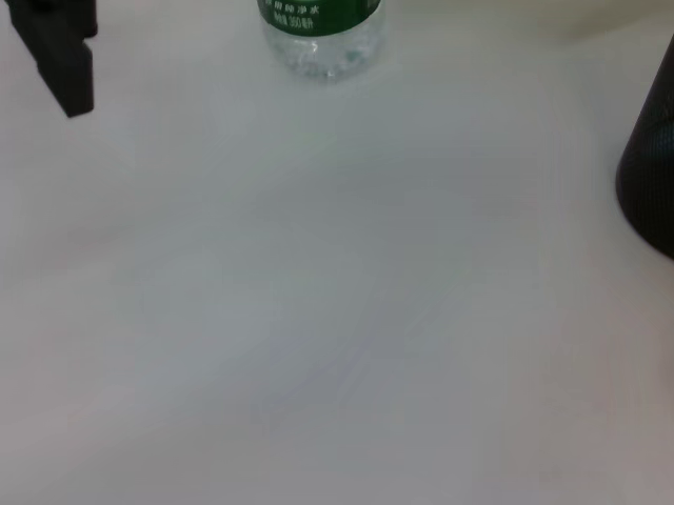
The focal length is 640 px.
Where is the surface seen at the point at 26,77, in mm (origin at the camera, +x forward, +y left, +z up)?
(339, 167, 93)

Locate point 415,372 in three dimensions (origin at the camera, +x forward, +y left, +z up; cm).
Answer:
(23.3, -2.6, -4.4)

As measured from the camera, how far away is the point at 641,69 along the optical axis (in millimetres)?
301

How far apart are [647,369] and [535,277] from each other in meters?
0.05

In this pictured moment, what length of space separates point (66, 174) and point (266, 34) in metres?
0.12

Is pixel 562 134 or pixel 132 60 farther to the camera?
pixel 132 60

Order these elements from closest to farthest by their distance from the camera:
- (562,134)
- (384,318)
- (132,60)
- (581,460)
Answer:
(581,460)
(384,318)
(562,134)
(132,60)

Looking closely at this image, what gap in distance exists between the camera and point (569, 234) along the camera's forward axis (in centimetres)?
25.8

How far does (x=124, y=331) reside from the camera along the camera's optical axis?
0.835 ft

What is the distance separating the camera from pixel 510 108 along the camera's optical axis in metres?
0.30

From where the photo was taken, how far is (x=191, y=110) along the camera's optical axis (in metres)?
0.32

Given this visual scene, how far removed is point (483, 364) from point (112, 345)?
0.469ft

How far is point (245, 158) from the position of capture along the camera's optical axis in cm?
29.5

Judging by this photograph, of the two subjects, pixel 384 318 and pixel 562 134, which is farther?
pixel 562 134

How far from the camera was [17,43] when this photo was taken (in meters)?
0.35

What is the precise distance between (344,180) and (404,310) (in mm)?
70

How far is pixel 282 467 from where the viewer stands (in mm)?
220

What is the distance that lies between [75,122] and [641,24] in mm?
283

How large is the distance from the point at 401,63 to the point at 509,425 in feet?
0.60

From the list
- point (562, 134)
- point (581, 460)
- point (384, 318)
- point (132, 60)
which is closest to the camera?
point (581, 460)

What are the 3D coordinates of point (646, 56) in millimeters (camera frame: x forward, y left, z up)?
(305, -143, 94)

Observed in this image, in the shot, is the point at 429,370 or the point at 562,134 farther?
the point at 562,134

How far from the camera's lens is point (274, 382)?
0.777ft
